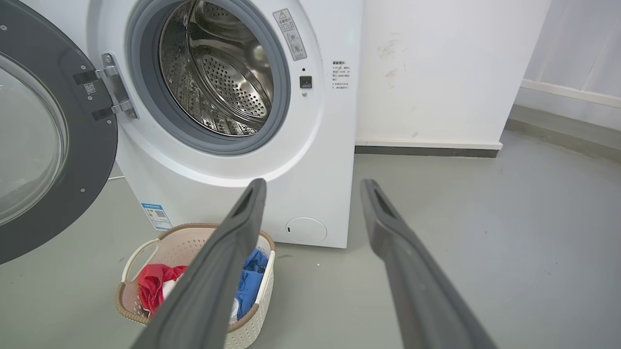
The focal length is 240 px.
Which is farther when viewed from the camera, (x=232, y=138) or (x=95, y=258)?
(x=95, y=258)

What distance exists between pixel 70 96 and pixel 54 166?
136mm

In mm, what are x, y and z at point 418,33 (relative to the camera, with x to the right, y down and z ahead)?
(405, -509, 861)

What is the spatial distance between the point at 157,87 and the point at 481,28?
1045 mm

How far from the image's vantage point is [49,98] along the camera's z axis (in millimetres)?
401

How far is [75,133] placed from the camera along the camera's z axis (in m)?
0.445

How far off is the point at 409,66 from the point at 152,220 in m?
1.060

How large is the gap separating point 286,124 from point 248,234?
436 millimetres

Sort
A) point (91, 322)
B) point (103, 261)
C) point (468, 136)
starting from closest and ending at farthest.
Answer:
point (91, 322), point (103, 261), point (468, 136)

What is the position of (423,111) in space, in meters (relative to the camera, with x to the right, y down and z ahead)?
(0.488, -0.261, 1.010)

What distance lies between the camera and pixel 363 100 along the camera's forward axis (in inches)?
40.30

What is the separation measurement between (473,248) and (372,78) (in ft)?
2.304

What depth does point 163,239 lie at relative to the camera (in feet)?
1.901

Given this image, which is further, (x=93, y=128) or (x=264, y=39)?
(x=93, y=128)

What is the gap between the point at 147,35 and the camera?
1.512 ft

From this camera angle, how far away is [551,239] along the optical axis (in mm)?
691

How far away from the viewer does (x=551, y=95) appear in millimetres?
1279

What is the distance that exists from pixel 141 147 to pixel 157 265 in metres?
0.283

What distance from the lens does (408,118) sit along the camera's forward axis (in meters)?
1.035

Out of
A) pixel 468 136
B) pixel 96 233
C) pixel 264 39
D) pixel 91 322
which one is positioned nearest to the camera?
pixel 264 39

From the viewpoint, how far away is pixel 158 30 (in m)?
0.479

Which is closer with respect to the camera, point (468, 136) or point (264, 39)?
point (264, 39)

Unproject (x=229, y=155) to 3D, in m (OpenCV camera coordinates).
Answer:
(-0.187, -0.042, 0.569)
